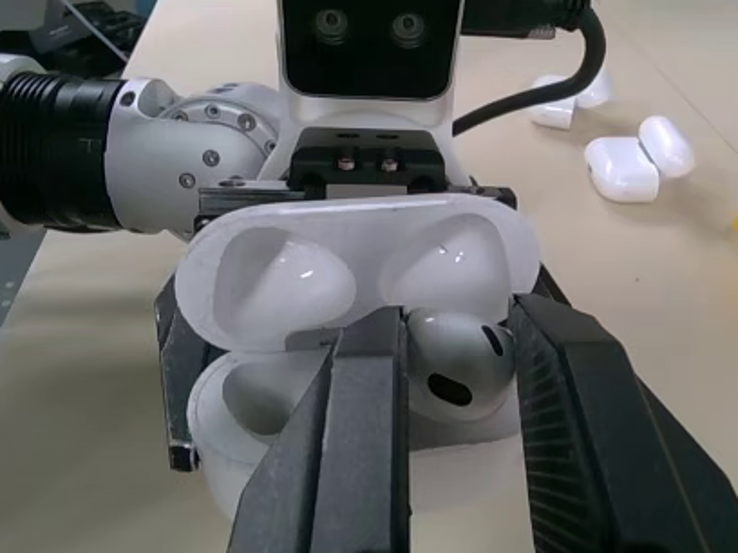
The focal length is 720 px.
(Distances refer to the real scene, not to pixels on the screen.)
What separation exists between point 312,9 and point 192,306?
0.084 metres

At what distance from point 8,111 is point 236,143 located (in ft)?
0.252

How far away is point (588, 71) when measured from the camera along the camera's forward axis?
0.636 feet

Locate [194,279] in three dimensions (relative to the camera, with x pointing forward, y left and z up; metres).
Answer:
(0.104, 0.025, 0.000)

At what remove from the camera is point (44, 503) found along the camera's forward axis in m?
0.244

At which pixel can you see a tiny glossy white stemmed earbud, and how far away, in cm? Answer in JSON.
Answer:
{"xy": [456, 358], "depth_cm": 10.0}

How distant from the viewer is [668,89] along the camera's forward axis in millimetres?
520

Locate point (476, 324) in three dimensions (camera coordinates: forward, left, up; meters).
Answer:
(0.104, -0.016, -0.007)

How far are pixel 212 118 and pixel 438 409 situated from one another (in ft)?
0.574

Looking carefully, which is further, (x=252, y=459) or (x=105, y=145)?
(x=105, y=145)

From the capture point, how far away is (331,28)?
16.2 centimetres

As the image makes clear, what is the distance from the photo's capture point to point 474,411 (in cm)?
10.3

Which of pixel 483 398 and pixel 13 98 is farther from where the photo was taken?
pixel 13 98

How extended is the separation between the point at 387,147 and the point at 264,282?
0.076 metres

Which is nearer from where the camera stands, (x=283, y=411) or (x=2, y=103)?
(x=283, y=411)

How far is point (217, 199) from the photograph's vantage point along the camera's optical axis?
16.8cm

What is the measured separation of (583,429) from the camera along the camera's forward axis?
67 mm

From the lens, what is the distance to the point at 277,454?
0.069 metres
